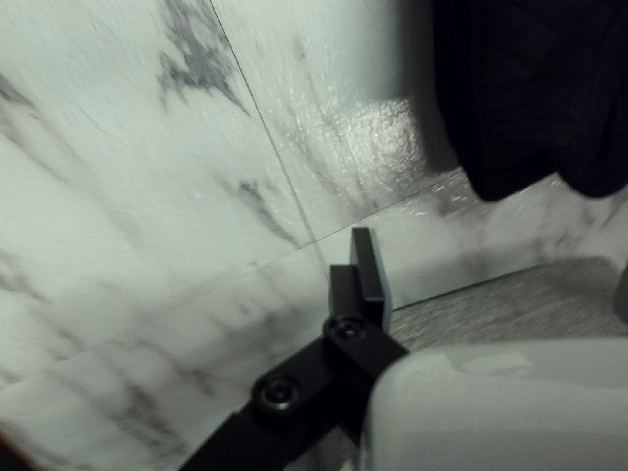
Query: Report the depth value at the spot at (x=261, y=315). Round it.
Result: around 37 centimetres
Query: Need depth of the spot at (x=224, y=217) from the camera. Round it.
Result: around 33 centimetres
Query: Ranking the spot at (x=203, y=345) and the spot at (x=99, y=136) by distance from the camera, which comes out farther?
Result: the spot at (x=203, y=345)
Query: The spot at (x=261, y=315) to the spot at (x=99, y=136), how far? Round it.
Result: around 18 centimetres
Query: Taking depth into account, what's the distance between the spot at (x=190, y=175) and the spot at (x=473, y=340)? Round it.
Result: around 23 centimetres
